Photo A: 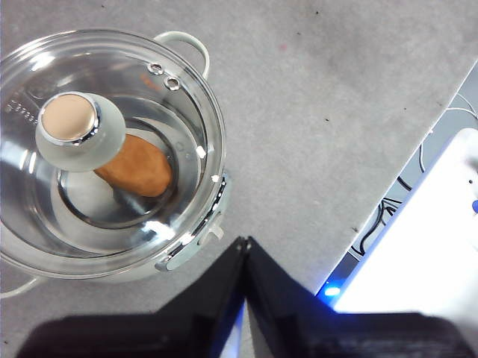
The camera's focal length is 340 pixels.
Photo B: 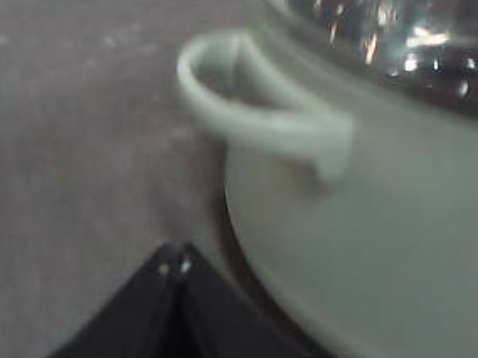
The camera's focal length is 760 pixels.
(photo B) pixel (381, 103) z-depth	22.5cm.
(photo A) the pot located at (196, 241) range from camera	33.4cm.
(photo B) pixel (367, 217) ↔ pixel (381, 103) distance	4.0cm.
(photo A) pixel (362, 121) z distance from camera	51.1cm.
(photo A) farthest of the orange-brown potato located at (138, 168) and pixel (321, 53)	Pixel (321, 53).
